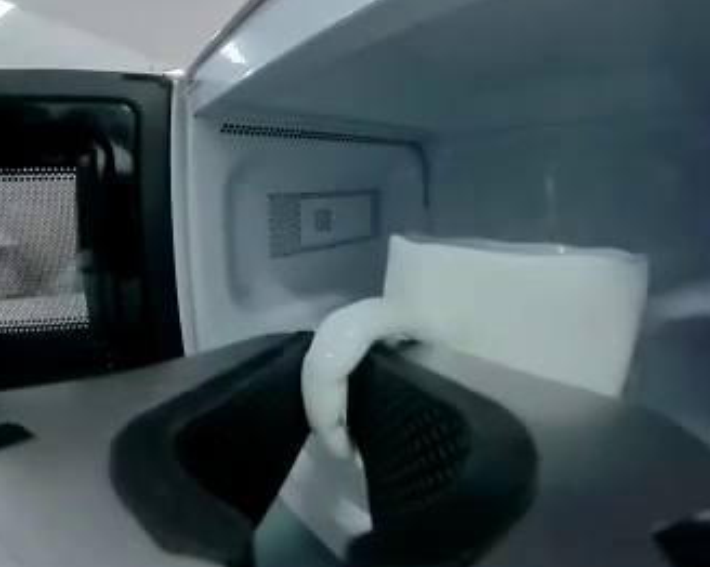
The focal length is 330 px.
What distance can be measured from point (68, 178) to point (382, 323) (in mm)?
212

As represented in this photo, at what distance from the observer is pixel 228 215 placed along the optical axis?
0.215 meters

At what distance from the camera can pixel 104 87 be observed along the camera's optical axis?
14.4 centimetres

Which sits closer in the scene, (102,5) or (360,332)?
(360,332)

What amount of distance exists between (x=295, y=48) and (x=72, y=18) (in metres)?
3.213

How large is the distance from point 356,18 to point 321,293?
0.244 meters

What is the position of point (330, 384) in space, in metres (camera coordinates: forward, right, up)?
(0.106, -0.008, -0.032)

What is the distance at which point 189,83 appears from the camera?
6.62 inches

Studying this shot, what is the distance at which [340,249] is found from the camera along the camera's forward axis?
12.43 inches

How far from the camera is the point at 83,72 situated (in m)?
0.133

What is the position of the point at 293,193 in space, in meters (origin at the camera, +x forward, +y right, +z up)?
(0.258, -0.051, 0.072)

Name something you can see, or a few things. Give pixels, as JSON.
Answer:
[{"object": "open microwave", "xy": [663, 40]}]

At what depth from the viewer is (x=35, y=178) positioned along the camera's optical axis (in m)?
0.150

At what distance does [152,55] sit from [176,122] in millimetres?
3629

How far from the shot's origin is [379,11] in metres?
0.064

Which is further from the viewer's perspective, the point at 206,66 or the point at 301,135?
the point at 301,135

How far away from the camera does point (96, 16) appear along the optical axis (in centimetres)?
162.7

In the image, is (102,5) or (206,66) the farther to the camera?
(102,5)
